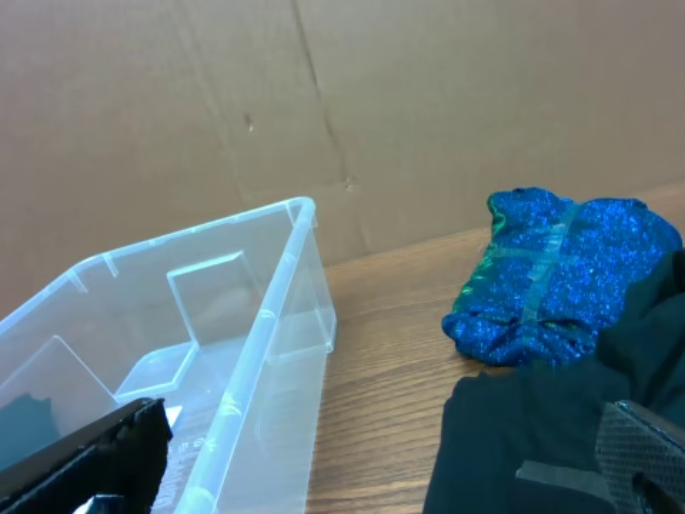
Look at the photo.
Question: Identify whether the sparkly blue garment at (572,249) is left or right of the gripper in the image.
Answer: right

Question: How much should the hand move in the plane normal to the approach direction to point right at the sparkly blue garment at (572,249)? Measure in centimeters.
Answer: 16.6 centimeters to the right, 9.3 centimeters down

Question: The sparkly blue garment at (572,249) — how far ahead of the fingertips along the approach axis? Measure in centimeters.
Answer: around 30.2 centimeters

